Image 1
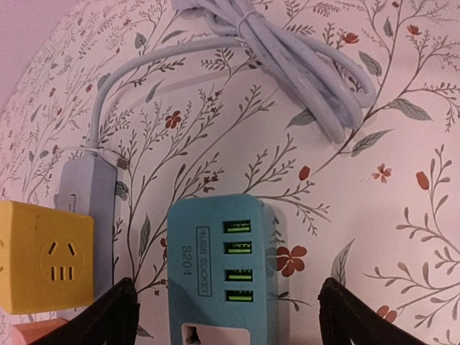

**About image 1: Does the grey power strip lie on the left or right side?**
Left.

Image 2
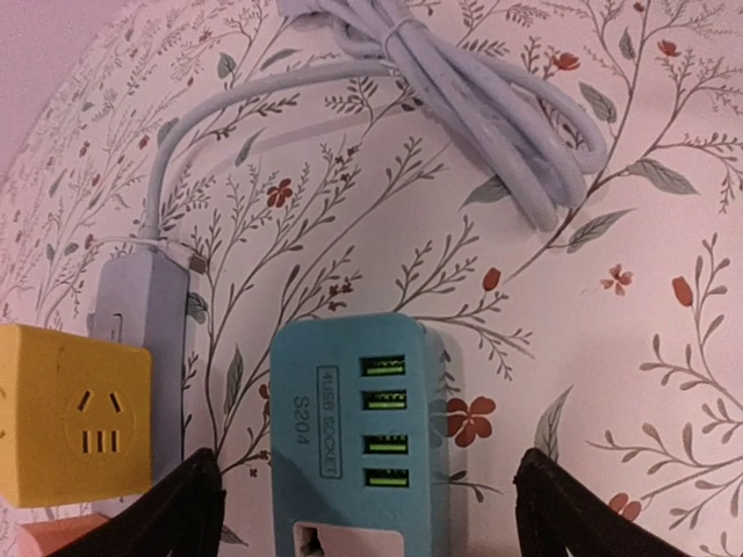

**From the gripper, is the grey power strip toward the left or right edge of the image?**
Left.

